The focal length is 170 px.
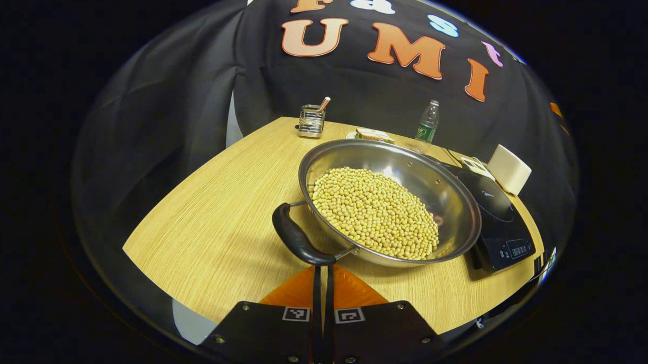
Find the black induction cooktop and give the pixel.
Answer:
(504,230)

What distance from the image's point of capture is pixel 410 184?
30.2 cm

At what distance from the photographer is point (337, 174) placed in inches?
11.62

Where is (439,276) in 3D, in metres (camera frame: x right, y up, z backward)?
(0.158, -0.146, -0.152)

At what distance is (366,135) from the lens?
47.2cm

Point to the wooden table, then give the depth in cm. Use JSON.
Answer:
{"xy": [217, 213], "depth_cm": 21.0}

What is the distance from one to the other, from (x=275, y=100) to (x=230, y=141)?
36.6cm

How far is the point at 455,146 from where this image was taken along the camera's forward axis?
0.68 meters

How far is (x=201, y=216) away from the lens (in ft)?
0.65

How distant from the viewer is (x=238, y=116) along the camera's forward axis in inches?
30.79

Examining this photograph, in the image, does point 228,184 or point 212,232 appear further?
point 228,184

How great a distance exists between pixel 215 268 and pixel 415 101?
89.6cm

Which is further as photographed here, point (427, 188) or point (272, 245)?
point (427, 188)

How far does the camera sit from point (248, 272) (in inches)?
5.77

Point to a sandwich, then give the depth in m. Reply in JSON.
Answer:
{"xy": [374, 134], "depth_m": 0.487}

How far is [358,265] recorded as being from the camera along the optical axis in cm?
17.4

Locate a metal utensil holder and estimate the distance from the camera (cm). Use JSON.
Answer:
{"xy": [310, 121], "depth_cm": 47.5}

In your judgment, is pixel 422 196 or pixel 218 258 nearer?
pixel 218 258

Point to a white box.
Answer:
(509,170)

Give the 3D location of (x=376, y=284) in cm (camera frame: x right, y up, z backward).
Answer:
(6.0, -13.3, -15.1)

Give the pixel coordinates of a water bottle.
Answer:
(426,127)

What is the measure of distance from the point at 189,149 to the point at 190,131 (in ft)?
0.31

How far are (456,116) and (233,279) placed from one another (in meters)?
1.01
